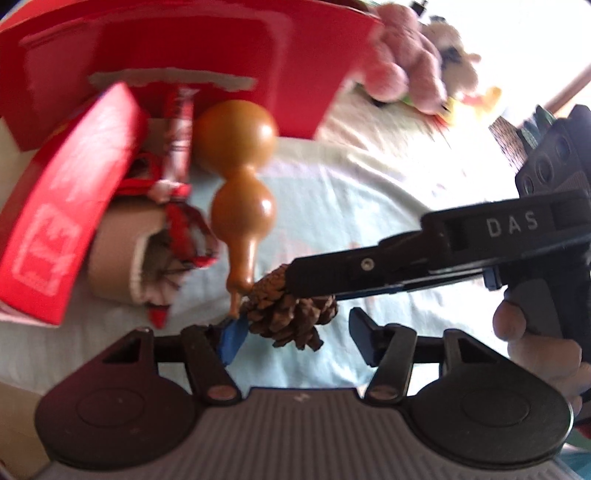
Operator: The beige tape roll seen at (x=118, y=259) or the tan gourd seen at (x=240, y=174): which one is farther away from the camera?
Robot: The tan gourd
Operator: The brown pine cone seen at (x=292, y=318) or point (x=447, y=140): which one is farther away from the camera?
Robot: Point (x=447, y=140)
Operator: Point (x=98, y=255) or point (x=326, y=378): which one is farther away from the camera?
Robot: Point (x=326, y=378)
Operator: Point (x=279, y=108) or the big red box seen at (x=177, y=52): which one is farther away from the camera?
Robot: Point (x=279, y=108)
